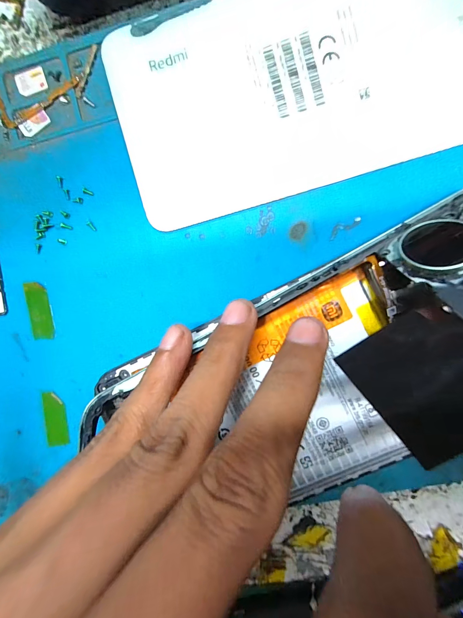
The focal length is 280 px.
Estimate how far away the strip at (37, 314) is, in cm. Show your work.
Edge pixels: (33, 282), (45, 339)
True size ≈ 2.4 cm
Size in pixels = √((45 - 33)² + (339 - 282)²) = 58 px
Distance = focal length × true size / size in pixels = 280 × 2.4 / 58 = 11.6 cm
